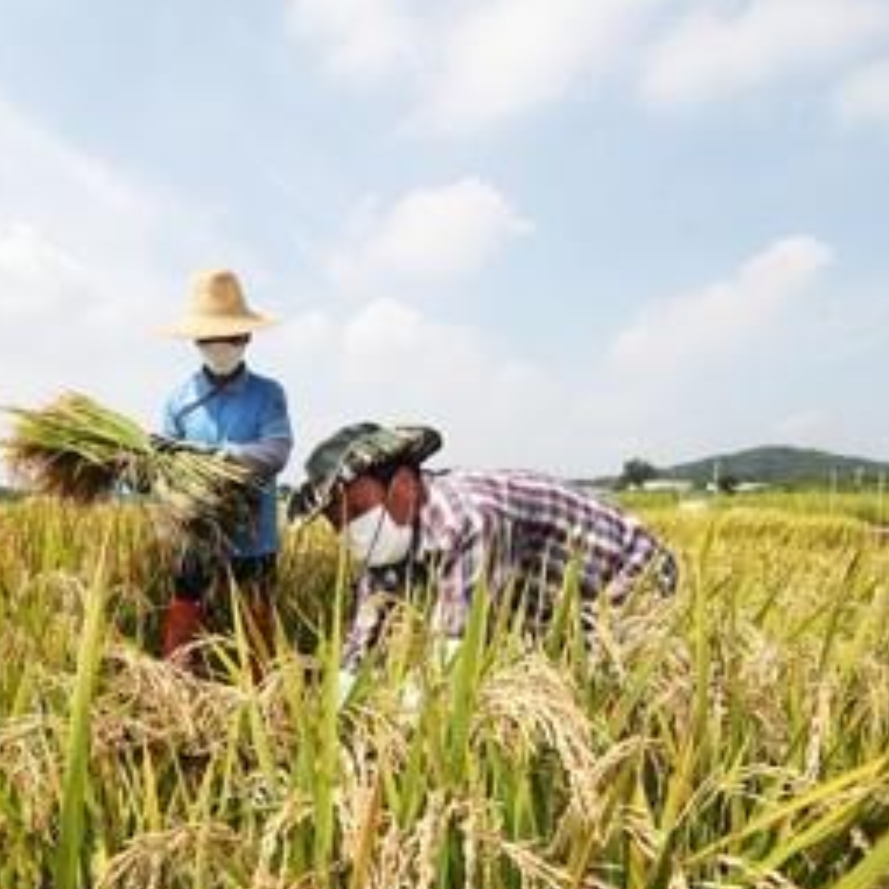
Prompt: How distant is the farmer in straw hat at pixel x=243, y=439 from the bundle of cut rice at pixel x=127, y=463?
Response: About 0.42m

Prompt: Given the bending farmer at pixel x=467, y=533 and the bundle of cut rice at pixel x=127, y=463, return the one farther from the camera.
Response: The bundle of cut rice

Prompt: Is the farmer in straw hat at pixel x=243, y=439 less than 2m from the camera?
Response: Nope

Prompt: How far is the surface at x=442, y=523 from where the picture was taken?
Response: About 2.79m

